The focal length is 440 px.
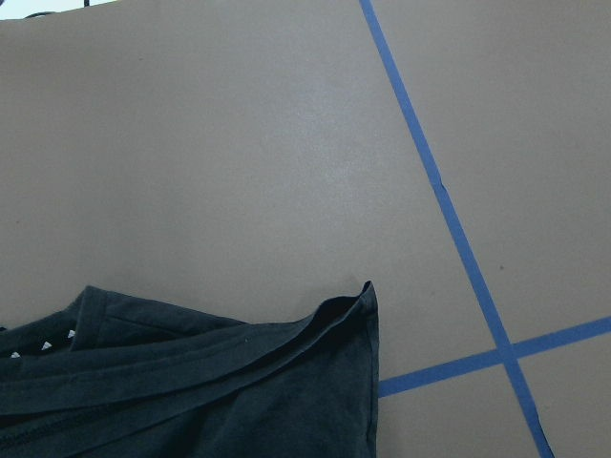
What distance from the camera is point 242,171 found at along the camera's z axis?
0.35 meters

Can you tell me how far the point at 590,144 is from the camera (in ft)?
1.17

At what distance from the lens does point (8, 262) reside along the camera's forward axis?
1.072ft

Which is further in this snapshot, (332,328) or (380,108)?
(380,108)

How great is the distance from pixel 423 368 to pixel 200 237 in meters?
0.18

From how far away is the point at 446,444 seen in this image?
0.914 ft

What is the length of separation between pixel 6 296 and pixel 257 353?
189 millimetres

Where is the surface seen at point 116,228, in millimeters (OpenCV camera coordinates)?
(-144, 1, 336)

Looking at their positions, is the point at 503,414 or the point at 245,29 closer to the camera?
the point at 503,414

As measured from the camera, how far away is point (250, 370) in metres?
0.29

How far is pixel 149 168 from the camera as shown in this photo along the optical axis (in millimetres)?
355

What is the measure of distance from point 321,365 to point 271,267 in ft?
0.26

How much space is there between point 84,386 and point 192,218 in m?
0.14

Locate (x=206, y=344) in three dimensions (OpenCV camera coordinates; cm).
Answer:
(-6.7, 7.8, 29.4)

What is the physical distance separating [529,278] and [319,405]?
0.17 meters

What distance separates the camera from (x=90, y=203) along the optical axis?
34.3 cm

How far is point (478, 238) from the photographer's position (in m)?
0.33

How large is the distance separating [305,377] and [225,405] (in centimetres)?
5.4

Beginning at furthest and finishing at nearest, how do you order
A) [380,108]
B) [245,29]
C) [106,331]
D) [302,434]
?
1. [245,29]
2. [380,108]
3. [106,331]
4. [302,434]

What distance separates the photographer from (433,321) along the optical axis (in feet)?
1.01

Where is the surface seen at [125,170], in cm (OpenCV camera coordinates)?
(-14.5, -4.6, 35.4)

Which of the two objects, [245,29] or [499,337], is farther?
[245,29]

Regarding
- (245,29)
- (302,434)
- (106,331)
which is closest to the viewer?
(302,434)
